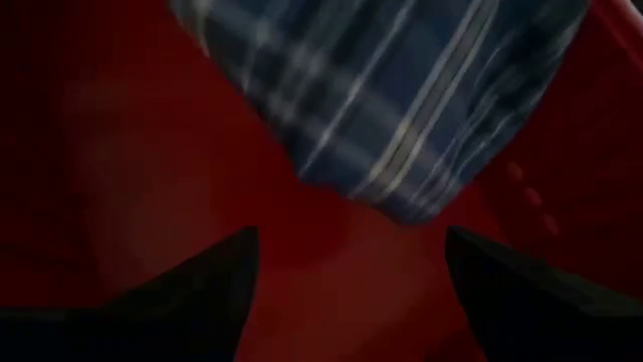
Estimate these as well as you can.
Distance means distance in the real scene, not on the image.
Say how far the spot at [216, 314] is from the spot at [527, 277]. 69 mm
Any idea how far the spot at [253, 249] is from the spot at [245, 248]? 9 mm
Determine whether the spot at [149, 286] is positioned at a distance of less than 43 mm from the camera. no
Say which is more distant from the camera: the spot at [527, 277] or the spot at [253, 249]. the spot at [253, 249]
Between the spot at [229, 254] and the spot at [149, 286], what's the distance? 21 mm
